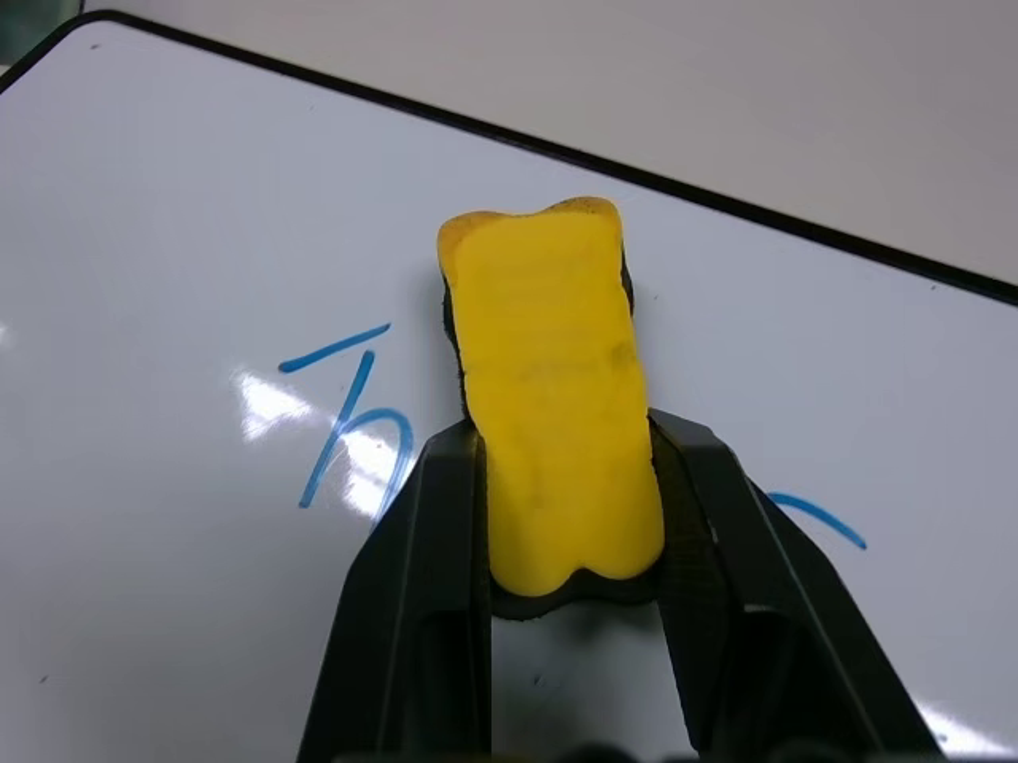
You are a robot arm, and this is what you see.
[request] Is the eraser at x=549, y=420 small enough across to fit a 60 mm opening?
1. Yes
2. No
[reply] 1. Yes
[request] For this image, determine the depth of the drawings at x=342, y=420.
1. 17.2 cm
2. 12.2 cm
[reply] 2. 12.2 cm
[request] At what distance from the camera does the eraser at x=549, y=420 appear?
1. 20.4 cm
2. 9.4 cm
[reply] 2. 9.4 cm
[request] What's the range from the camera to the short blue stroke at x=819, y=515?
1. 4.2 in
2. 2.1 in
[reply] 1. 4.2 in
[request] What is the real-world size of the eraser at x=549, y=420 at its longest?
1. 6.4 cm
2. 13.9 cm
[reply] 1. 6.4 cm
